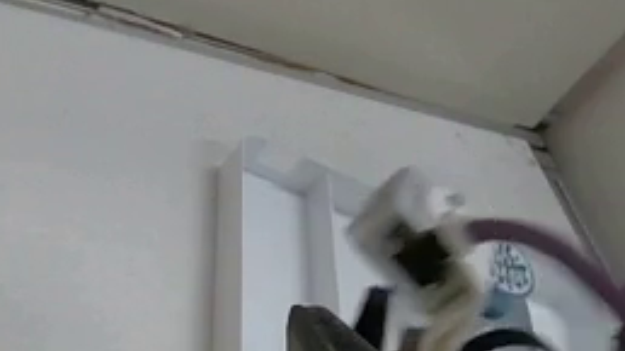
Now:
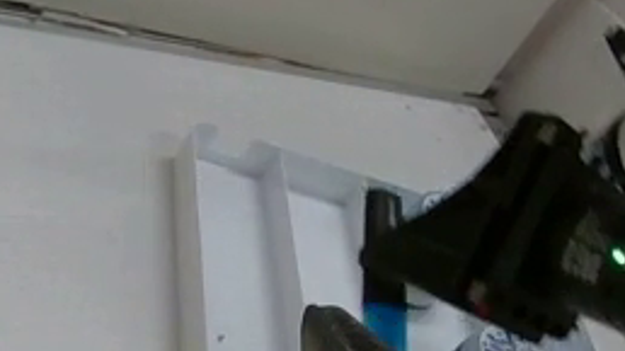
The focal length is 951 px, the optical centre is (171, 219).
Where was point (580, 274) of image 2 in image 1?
moved
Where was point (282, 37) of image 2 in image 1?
[336, 53]
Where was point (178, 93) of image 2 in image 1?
[228, 101]
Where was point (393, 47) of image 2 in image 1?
[448, 72]
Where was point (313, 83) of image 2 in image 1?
[364, 102]
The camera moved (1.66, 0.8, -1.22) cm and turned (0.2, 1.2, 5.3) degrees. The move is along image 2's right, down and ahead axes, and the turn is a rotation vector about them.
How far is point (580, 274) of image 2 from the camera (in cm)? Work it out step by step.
Match in image 1: it moved, so can't triangulate
Depth ≈ 40.8 cm
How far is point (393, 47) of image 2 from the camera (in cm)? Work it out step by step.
Match in image 1: (448, 72)
Lens distortion: small
With the camera's turn undone = (448, 72) rotated by (-0.2, -1.2, -5.3) degrees = (412, 52)
Disparity in x = 412 − 393 = 19 px
Pixels from centre = 412 − 171 = 241 px
Depth = (focal length × move right − pixels from centre × move ahead) / disparity = (951 × 1.66 − 241 × (-1.22)) / 19 = (1578.66 − (-294.02)) / 19 = 1872.68 / 19 = 98.6 cm
